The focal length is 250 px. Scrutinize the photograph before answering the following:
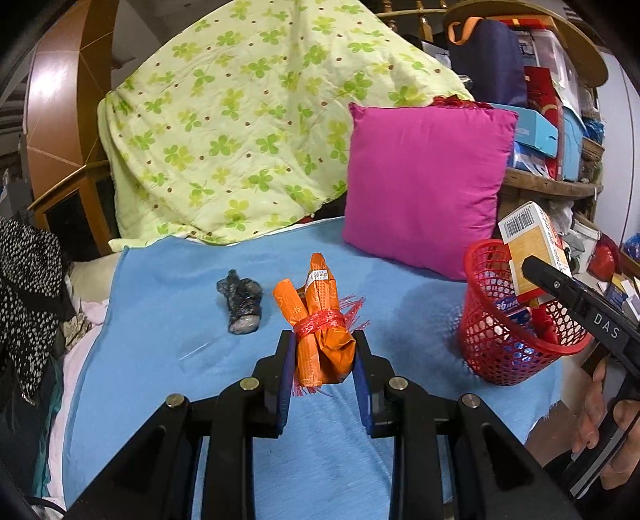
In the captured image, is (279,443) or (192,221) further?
(192,221)

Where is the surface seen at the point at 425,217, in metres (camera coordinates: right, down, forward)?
(0.199, -0.109, 0.424)

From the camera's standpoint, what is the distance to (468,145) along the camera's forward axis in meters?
0.333

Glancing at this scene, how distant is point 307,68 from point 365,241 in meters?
0.671

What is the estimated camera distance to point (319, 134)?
77.0 cm

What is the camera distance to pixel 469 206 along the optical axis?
1.202ft

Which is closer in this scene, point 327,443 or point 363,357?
point 363,357

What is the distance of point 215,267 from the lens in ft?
2.007

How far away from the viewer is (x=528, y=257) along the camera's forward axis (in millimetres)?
139

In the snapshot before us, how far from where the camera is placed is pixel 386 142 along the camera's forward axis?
1.446 ft

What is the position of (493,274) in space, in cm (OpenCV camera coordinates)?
(30.6, 0.0, 35.4)

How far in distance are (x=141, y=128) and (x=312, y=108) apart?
2.347ft

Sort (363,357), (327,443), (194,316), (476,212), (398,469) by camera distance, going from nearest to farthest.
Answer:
(398,469) < (363,357) < (327,443) < (476,212) < (194,316)

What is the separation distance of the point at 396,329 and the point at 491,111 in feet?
1.466

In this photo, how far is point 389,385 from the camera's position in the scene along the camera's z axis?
7.8 centimetres

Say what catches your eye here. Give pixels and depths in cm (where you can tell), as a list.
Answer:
- box (534, 250)
- clear plastic scrap (198, 352)
- basket (508, 340): 21.1 cm
- magenta pillow (424, 188): 40.8 cm
- crumpled black wrapper (240, 302): 40.3 cm
- blue sheet (160, 288): 54.5 cm

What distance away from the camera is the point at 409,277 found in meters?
0.499

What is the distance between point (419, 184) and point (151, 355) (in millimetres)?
607
